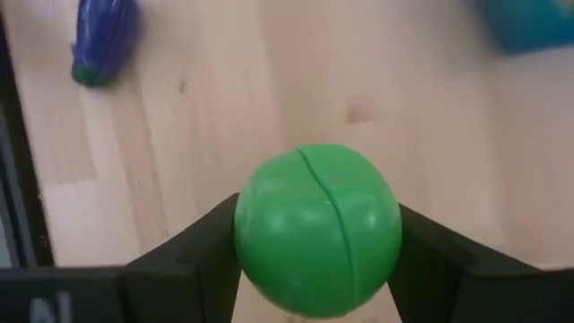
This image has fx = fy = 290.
<question>How wide should I open the fingers to get around the green ball at column 319, row 229? Use inches.</question>
<answer>1.8 inches</answer>
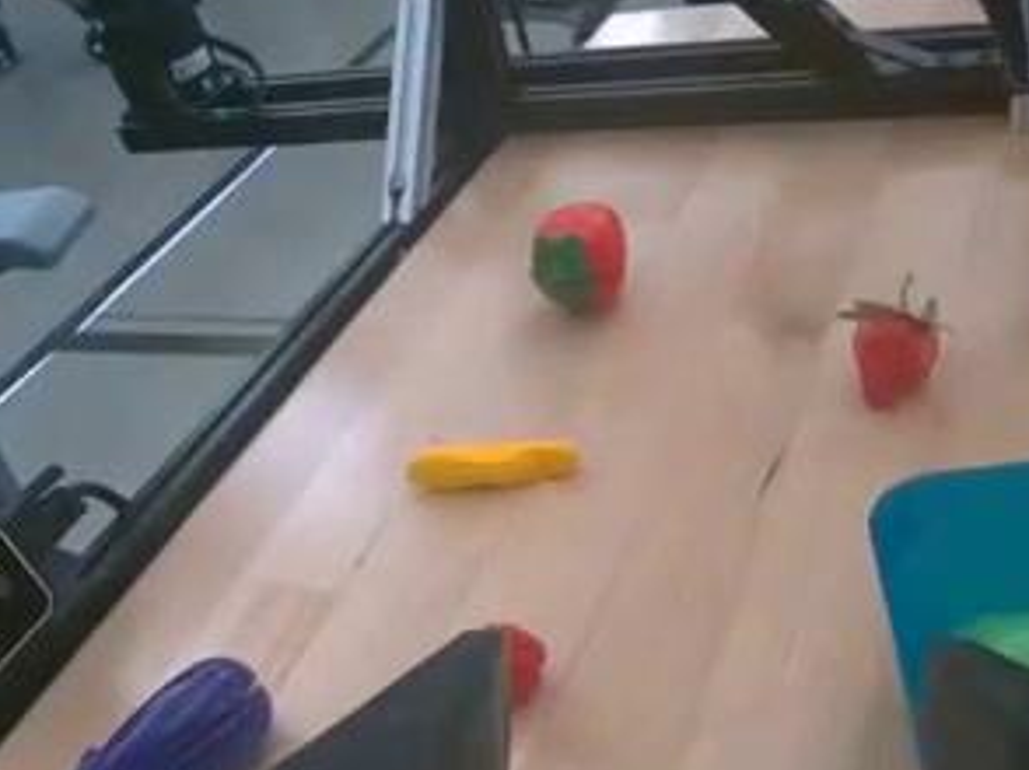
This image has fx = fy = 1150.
<question>How wide should I open the fingers to get around the small red tomato at column 579, row 267? Use inches.</question>
<answer>1.6 inches</answer>
